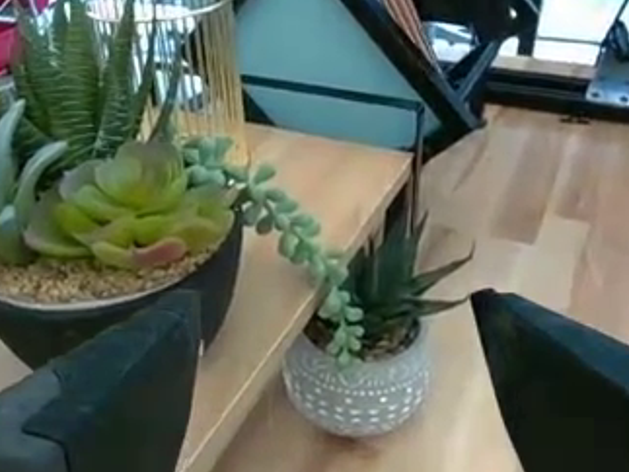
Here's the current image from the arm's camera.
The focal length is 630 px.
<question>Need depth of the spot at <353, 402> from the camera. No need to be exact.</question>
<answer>379 mm</answer>
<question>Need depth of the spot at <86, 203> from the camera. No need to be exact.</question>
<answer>201 mm</answer>
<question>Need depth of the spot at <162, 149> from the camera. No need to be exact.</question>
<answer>229 mm</answer>
